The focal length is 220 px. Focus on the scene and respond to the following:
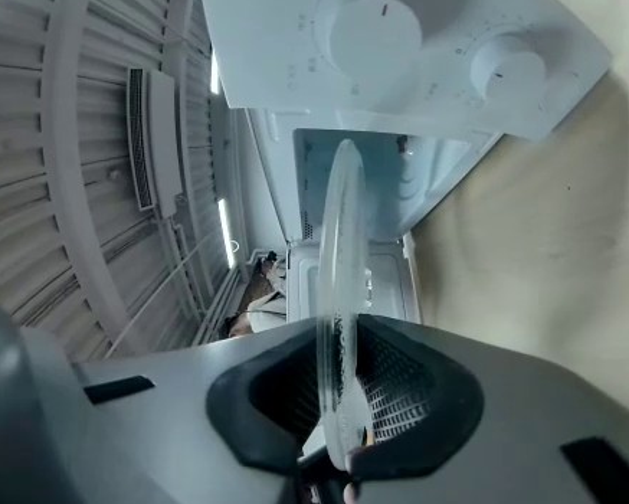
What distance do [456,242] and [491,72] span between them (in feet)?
0.858

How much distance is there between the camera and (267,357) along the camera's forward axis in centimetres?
7.8

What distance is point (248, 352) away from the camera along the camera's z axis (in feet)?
0.263

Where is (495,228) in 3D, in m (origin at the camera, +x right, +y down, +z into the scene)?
(0.207, -0.020, 0.197)

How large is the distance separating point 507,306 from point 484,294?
0.129 feet

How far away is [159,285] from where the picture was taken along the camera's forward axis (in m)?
2.711

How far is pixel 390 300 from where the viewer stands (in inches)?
16.11

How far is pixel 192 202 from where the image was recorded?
293.9 cm

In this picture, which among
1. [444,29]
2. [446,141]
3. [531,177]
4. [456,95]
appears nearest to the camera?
[444,29]

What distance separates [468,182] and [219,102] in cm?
435.9

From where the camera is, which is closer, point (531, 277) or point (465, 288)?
point (531, 277)

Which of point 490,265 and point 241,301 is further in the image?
point 241,301

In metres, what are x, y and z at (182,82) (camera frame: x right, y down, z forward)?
(-1.792, -2.018, 2.093)

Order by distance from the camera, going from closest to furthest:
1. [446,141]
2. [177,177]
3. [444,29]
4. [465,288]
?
1. [444,29]
2. [446,141]
3. [465,288]
4. [177,177]

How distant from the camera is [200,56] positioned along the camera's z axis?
8.255ft

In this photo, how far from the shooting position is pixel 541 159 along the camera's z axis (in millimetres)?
121

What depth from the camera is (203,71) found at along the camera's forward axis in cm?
276.6

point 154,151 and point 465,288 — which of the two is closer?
point 465,288

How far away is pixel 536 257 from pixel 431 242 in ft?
0.673

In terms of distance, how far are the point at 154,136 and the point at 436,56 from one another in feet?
9.045

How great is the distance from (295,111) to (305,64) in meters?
0.060

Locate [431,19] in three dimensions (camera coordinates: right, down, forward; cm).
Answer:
(4.3, -9.2, 4.8)

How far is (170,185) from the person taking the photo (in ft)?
7.730
